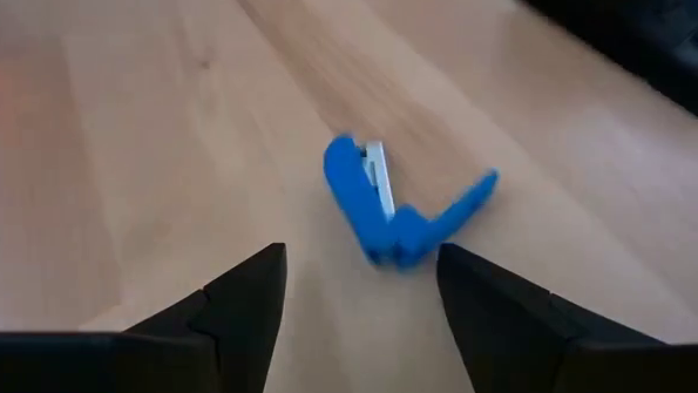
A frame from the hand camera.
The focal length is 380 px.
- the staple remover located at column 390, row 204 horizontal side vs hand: right
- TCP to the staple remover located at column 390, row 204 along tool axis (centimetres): 2.2
